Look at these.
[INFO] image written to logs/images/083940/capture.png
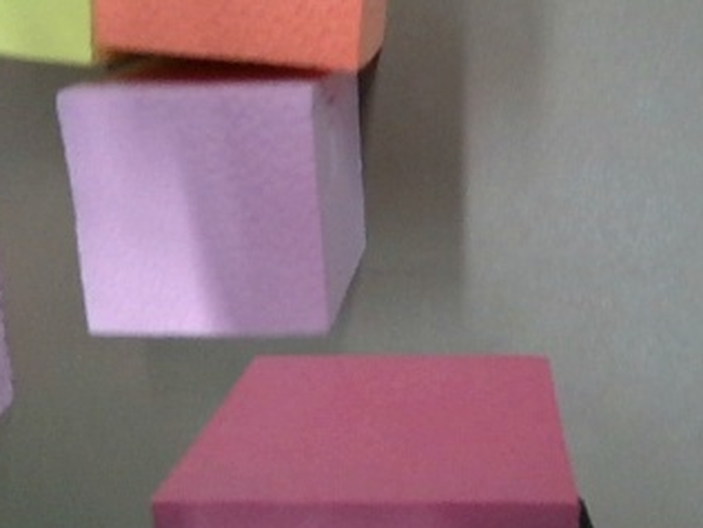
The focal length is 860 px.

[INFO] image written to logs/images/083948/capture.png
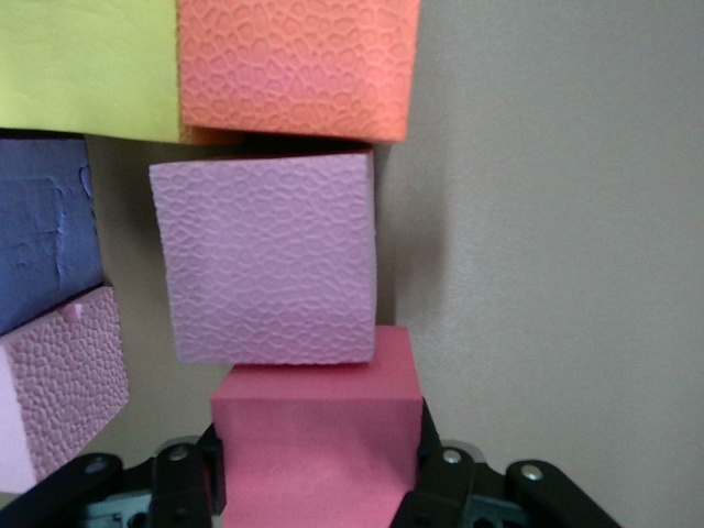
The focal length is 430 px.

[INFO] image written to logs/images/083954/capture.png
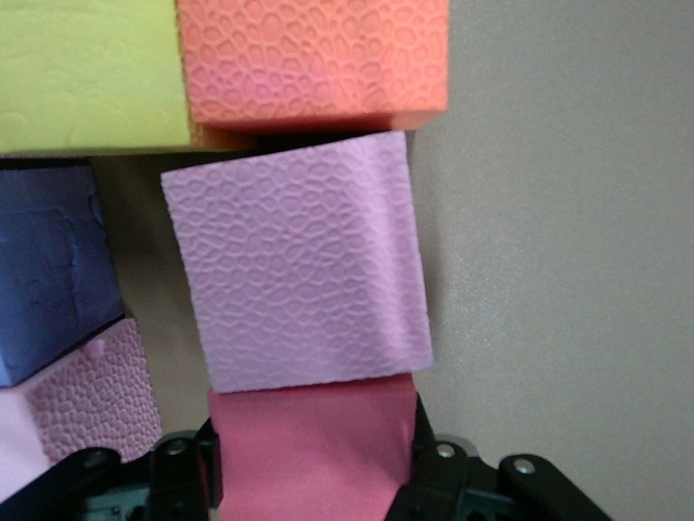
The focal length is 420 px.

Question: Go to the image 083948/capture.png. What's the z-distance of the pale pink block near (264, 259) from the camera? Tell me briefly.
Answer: Roughly 119 mm.

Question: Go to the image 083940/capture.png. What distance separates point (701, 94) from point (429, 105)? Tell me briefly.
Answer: Estimated: 79 mm.

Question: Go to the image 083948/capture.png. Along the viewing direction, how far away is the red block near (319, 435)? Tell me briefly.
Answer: Roughly 122 mm from the viewpoint.

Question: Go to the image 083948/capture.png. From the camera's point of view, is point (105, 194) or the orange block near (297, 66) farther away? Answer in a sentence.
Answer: Point (105, 194) is the farther one.

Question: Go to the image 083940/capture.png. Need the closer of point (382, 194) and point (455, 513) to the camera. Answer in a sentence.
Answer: Point (455, 513) is closer to the camera.

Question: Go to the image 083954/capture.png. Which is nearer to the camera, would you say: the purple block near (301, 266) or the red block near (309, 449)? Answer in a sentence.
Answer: The nearer one is the purple block.

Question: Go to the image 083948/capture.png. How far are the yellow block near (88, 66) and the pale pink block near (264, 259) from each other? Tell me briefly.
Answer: About 68 mm.

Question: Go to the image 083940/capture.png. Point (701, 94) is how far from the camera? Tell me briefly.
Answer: 238 mm or so.

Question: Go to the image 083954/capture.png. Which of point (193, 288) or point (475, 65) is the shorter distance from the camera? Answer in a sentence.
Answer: That's point (193, 288).

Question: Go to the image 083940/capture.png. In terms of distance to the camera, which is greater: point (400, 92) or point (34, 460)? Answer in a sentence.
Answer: Point (34, 460) lies farther out.

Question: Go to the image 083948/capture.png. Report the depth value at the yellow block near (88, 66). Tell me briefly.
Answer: About 111 mm.

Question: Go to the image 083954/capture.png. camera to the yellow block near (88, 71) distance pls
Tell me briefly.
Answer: 99 mm or so.

